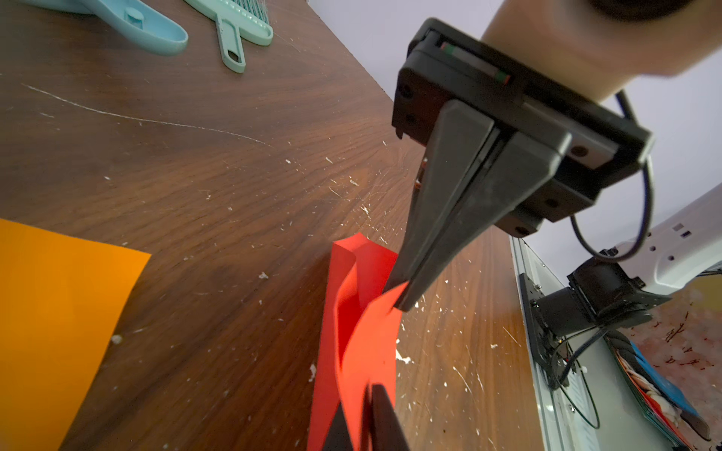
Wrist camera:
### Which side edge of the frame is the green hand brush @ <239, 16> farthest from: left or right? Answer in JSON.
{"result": "right"}

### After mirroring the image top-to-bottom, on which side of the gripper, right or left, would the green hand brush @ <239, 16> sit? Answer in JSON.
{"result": "left"}

